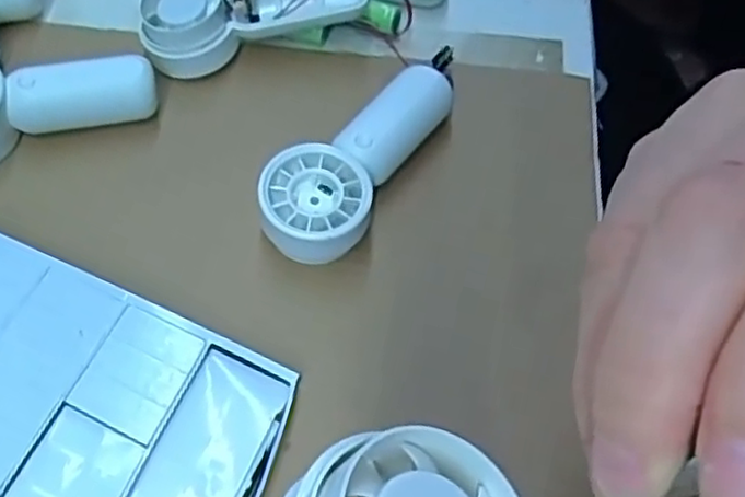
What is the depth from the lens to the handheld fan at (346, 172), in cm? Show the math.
Opposite edges: (261, 228), (453, 98)
Actual size across the line of sight ≈ 10.4 cm
Apparent size = √((453 - 261)² + (228 - 98)²) = 232 px
Focal length ≈ 770 px
Depth = focal length × actual size / apparent size = 770 × 10.4 / 232 = 34.5 cm
